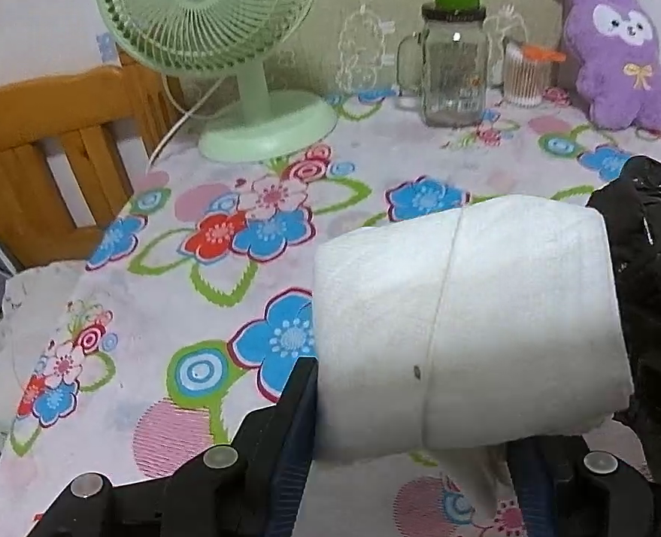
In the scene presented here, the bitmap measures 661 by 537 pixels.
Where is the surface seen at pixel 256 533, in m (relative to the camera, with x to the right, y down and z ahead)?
(-0.014, 0.043, 0.067)

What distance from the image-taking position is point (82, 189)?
2.386 feet

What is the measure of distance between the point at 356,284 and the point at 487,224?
35mm

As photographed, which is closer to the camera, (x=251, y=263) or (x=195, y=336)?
(x=195, y=336)

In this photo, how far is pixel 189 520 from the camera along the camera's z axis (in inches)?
2.52

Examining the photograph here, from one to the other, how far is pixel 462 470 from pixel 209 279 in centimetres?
29.7

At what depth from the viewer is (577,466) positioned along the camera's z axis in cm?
6.9

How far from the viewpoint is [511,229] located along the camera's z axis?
9.5 centimetres

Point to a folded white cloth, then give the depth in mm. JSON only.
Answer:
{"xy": [469, 321], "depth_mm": 88}

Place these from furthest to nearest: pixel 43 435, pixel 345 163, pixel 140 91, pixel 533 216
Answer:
pixel 140 91 → pixel 345 163 → pixel 43 435 → pixel 533 216

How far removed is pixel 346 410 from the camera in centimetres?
10.1

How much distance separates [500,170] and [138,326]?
1.187ft

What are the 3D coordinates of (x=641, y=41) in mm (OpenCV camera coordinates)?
(381, -288, 433)

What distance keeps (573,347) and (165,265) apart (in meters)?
0.36

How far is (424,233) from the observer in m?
0.11

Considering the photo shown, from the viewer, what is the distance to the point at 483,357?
0.09 metres

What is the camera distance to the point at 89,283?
0.39 metres

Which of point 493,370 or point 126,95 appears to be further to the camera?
point 126,95
